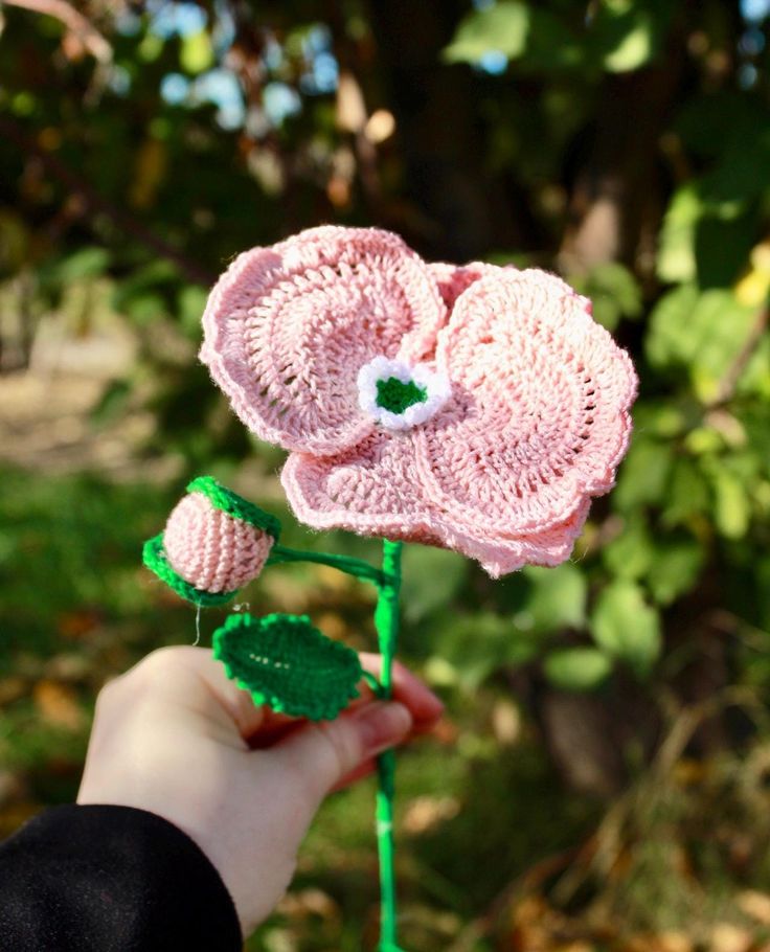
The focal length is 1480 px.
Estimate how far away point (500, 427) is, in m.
0.541
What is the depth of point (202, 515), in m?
0.502
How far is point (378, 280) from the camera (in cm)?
55.2
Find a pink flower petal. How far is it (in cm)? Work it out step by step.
Pixel: (403, 506)
Edge pixels: (284, 469), (568, 554)
Size in the image = √((568 − 284)² + (554 − 469)²) = 296 px
True size ≈ 10.3 cm
Depth = focal length × true size ÷ size in the image = 1480 × 10.3 ÷ 296 = 51.5 cm
